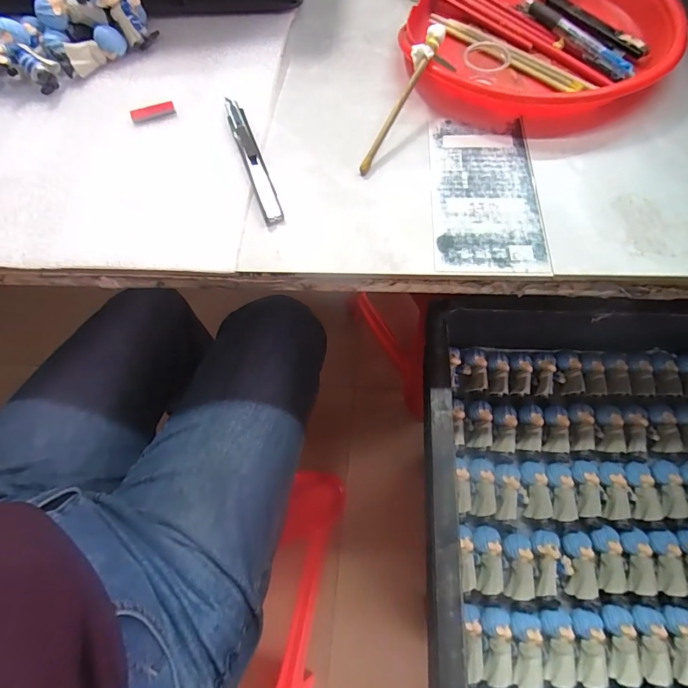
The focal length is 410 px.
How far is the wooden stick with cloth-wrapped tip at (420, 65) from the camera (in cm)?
33.6
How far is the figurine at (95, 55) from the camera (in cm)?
39.2
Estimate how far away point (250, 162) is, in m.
0.326
